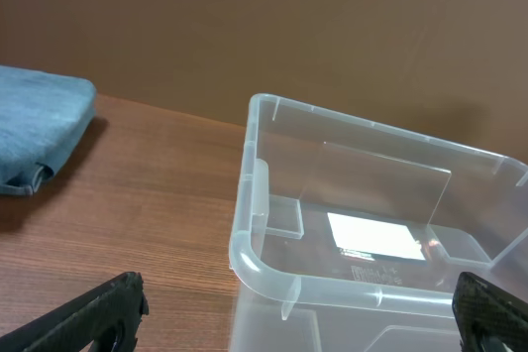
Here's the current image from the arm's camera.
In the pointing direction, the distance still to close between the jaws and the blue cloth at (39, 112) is 28.9 cm.
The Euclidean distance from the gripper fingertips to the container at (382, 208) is 38.5 cm.
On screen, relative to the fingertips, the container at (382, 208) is higher.
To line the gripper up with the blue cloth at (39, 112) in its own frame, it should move 30.4 cm to the left and 2.5 cm down.
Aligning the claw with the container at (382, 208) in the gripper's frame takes 11.5 cm to the right and 17.5 cm down.
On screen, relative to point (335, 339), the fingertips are higher.
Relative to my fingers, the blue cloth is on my left.
